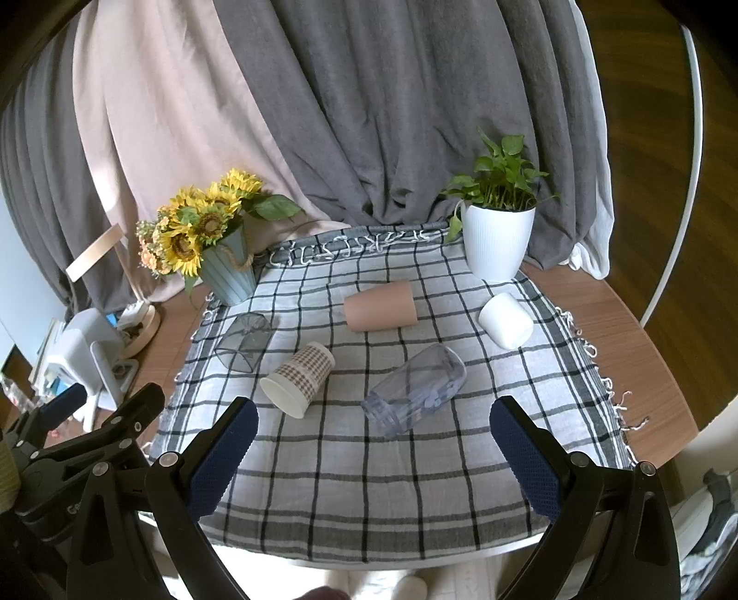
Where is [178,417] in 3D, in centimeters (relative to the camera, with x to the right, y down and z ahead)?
(-33.4, 17.2, 38.2)

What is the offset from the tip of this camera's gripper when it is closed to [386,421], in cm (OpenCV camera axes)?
(1.4, 7.8, 16.7)

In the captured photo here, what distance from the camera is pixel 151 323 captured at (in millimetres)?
559

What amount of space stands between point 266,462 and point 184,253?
372mm

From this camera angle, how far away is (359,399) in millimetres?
380

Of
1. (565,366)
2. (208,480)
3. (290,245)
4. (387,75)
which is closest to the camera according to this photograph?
(208,480)

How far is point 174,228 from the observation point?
38.0 cm

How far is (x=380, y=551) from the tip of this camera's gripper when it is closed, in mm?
235

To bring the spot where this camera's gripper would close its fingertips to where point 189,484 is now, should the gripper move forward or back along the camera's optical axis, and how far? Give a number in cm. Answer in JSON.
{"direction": "back", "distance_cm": 7.1}

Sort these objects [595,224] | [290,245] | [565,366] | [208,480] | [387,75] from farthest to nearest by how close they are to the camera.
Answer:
[290,245] > [595,224] > [387,75] > [565,366] > [208,480]

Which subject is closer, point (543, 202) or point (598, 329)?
point (598, 329)

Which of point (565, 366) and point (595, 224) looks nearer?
point (565, 366)

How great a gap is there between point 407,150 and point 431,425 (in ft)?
1.53

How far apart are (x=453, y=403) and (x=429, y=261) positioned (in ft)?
1.11

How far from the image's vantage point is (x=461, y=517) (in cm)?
24.2

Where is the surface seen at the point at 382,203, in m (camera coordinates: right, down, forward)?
(0.020, -0.255, 0.603)

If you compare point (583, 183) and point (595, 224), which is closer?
point (583, 183)

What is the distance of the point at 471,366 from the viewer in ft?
1.27

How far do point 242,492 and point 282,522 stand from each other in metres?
0.07

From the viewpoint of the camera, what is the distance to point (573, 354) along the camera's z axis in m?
0.36

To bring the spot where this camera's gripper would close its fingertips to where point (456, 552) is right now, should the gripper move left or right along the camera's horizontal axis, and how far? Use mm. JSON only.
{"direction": "right", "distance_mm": 87}

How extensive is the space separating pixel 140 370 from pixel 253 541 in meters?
0.48

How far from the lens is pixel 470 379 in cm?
37.4

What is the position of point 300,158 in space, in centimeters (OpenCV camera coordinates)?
(-16.9, -37.0, 57.3)

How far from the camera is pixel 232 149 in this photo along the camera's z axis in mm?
471

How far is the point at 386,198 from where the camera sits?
2.014 feet

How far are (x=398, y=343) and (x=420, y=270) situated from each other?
200 millimetres
